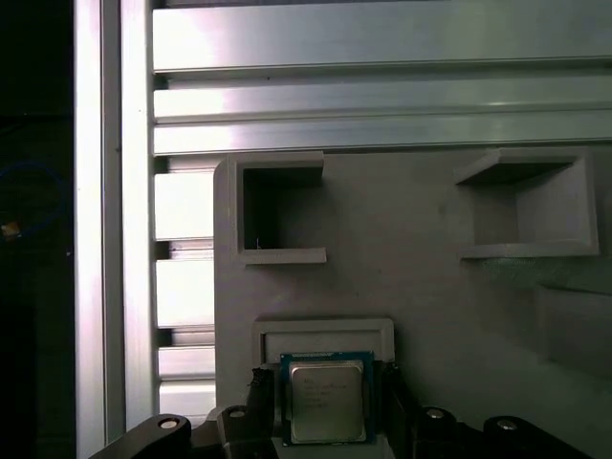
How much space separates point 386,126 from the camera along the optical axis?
17.7 cm

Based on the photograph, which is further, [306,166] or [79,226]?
[79,226]

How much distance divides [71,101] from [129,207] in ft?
3.611

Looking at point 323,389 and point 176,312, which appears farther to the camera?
point 176,312

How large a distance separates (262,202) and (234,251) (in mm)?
45

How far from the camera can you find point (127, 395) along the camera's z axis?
17.1cm

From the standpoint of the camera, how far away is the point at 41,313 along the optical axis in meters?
1.012

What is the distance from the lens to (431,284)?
16.7 centimetres

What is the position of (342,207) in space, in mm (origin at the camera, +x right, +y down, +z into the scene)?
(16, -12, 169)

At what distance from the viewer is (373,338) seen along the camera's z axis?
0.155 m

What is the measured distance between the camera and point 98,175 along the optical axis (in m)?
0.175

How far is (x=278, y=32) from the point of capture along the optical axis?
180 mm

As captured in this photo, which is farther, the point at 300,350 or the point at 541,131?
the point at 541,131

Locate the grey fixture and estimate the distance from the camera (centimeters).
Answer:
[421,287], 16.7 centimeters

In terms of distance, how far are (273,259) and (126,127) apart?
0.107 m

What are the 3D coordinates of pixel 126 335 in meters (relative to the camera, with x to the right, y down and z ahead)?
(-0.082, 0.046, 0.172)

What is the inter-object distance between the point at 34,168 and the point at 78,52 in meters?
1.081

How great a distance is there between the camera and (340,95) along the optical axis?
17.9 centimetres
